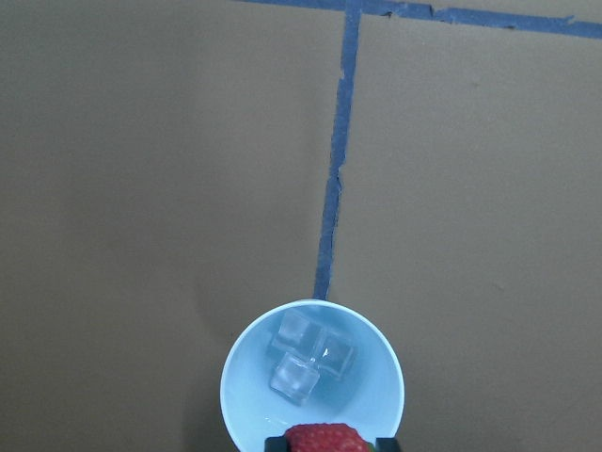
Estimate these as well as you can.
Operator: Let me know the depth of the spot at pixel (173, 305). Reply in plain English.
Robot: 0.268 m from the camera.
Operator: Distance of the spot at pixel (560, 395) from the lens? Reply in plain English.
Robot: About 0.264 m from the camera.
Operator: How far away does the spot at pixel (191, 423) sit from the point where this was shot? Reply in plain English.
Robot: About 0.266 m.
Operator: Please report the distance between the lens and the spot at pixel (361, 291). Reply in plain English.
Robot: It's about 0.267 m away.
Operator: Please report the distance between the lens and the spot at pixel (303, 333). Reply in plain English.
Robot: Looks like 0.259 m.
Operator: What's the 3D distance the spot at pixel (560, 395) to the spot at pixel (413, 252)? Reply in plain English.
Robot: It comes to 0.124 m.
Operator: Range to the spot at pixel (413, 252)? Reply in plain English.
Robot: It's about 0.268 m away.
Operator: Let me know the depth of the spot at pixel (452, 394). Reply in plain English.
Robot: Around 0.265 m.
